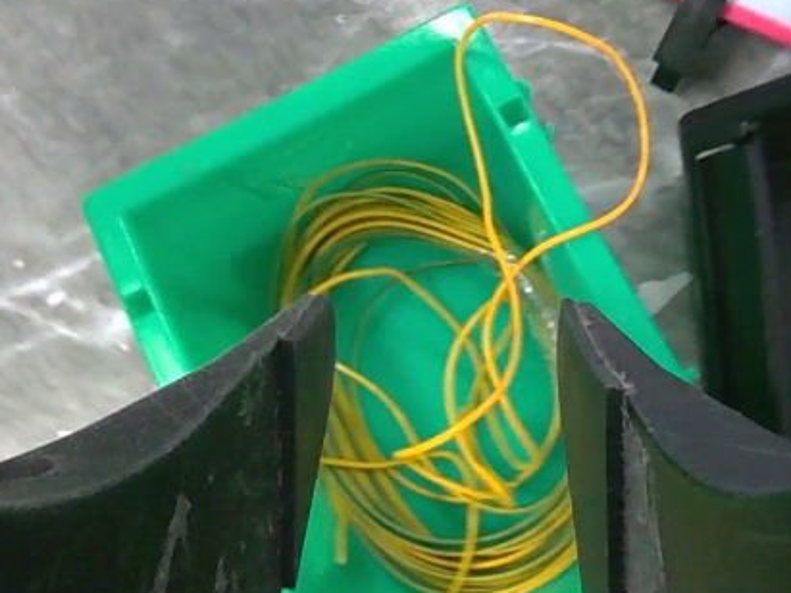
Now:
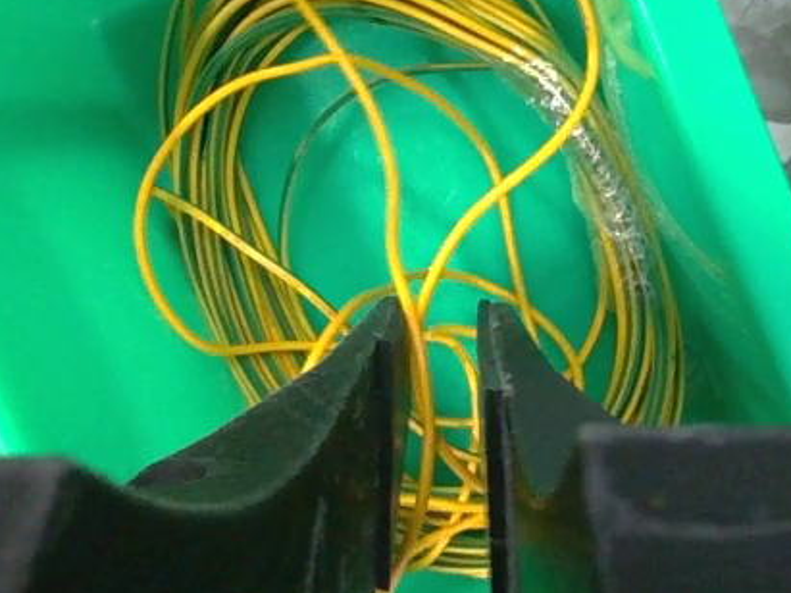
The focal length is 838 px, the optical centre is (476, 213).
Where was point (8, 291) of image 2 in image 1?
hidden
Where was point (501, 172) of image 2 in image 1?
[485, 325]
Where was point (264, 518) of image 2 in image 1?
on the gripper
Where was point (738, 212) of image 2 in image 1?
[599, 293]
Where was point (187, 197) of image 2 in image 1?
hidden
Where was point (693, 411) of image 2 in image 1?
hidden
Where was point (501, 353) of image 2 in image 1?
on the gripper
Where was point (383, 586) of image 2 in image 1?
on the gripper
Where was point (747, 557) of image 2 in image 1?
on the gripper
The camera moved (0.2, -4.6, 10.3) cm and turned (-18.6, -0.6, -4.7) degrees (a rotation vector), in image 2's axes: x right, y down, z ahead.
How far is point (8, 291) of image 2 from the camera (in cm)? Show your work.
In image 1: hidden, so can't triangulate
Estimated depth ≈ 12.4 cm
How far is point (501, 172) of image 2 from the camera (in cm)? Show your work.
In image 1: (485, 325)
Lens distortion: small
Corrected for the turn = (485, 325) rotated by (18.6, 0.6, 4.7) degrees = (496, 51)
Shift in y = 51 - 172 = -121 px
Pixels from centre = 51 - 213 = -162 px
Depth = (focal length · move down - pixels from centre · move ahead) / shift = (838 · (-4.6) - (-162) · 10.3) / (-121) = (-3854.8 - (-1668.6)) / (-121) = -2186.2 / (-121) = 18.1 cm
